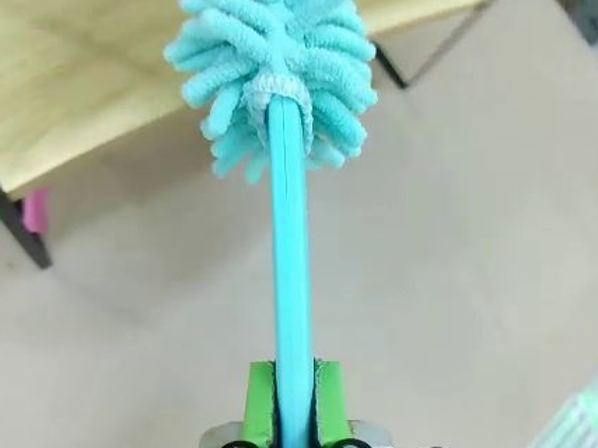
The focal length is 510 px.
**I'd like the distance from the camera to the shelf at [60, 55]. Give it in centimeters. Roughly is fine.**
Around 26 centimetres.

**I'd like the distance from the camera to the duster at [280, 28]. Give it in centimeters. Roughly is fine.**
Around 14 centimetres.

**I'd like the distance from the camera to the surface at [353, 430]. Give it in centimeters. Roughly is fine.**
Around 12 centimetres.

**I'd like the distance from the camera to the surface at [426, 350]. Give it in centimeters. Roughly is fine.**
Around 45 centimetres.

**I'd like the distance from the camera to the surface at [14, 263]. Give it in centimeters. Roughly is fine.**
Around 37 centimetres.

